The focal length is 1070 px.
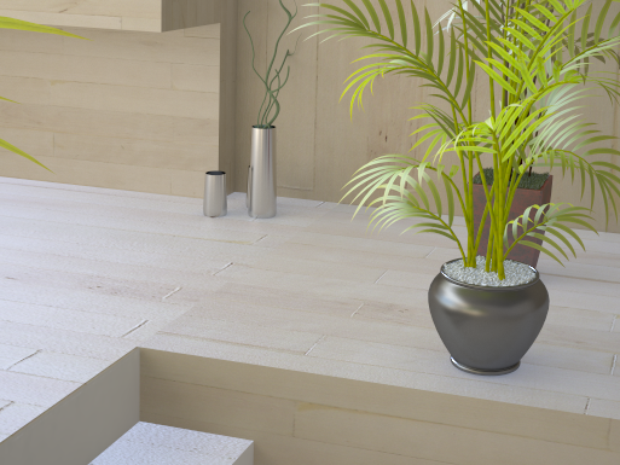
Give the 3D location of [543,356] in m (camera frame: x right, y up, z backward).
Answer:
(0.51, -0.27, -2.38)

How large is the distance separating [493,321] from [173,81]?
1789 millimetres

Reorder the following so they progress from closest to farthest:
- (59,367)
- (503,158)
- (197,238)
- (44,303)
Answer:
1. (503,158)
2. (59,367)
3. (44,303)
4. (197,238)

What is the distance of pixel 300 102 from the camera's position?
3.61 m

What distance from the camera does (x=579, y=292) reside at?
2.79 metres

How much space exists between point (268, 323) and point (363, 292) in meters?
0.31

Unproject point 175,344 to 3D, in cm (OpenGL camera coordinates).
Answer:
(-29, -24, -244)

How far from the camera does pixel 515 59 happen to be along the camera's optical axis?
6.77 feet

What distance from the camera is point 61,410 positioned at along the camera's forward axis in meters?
2.16

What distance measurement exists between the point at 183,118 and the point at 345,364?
5.03 feet

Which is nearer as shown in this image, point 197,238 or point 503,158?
point 503,158

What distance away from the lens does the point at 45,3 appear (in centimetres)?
324

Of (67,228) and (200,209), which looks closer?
(67,228)

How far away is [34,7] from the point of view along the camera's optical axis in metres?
3.26

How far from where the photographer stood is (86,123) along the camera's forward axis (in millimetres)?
3761

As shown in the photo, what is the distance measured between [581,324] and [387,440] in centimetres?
61

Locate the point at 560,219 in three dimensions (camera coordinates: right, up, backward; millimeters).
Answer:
(537, 26, -2277)

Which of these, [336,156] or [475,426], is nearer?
[475,426]

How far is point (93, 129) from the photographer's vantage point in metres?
3.76

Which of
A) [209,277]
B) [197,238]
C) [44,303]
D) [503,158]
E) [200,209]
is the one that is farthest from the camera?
[200,209]

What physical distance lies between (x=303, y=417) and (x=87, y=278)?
825 mm

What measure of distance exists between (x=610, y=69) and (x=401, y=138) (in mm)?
721

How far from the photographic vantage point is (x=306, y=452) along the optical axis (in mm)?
2345
